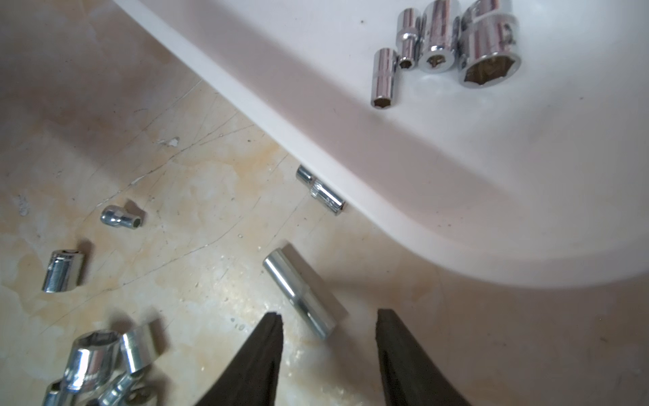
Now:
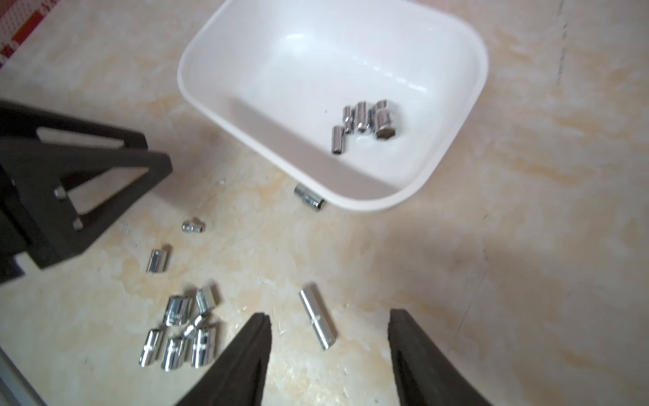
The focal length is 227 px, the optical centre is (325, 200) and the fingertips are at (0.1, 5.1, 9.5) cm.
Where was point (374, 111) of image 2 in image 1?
[468, 22]
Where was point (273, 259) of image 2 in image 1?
[255, 287]
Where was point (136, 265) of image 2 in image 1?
[38, 269]
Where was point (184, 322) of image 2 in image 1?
[103, 381]
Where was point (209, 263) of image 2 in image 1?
[150, 280]
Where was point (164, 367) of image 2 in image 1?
out of view
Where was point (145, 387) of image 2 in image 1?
out of view
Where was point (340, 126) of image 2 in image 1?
[391, 51]
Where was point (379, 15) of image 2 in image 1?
out of view
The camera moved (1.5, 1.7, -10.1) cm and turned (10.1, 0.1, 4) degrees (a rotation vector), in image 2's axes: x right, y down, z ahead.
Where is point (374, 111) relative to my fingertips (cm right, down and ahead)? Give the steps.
Same point in image 1: (468, 22)
Lens distortion: small
Corrected for the turn = (468, 22) rotated by (-10.1, -0.1, -4) degrees = (441, 71)
Parallax in x = 441 - 374 = 67 px
Pixels from centre = 441 - 325 = 116 px
Depth = (focal length * move right - pixels from centre * move ahead) / parallax = (227 * 1.5 - 116 * (-10.1)) / 67 = (340.5 - (-1171.6)) / 67 = 1512.1 / 67 = 22.6 cm
Right of the camera ~ 4.9 cm
Down from the camera ~ -8.2 cm
Offset = (right, down, depth) - fingertips = (4.9, -8.2, 22.6) - (0.1, 5.1, 9.5) = (4.8, -13.3, 13.1) cm
Between the fingers? no
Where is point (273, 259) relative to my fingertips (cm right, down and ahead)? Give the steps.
Same point in image 1: (255, 287)
Lens distortion: small
Corrected for the turn = (255, 287) rotated by (-10.1, -0.1, -4) degrees = (256, 342)
Parallax in y = 342 - 259 = 83 px
Pixels from centre = 342 - 200 = 142 px
Depth = (focal length * move down - pixels from centre * move ahead) / parallax = (227 * 1.7 - 142 * (-10.1)) / 83 = (385.9 - (-1434.2)) / 83 = 1820.1 / 83 = 21.9 cm
Right of the camera ~ -5.0 cm
Down from the camera ~ 5.3 cm
Offset = (right, down, depth) - fingertips = (-5.0, 5.3, 21.9) - (0.1, 5.1, 9.5) = (-5.1, 0.2, 12.4) cm
Between the fingers? no
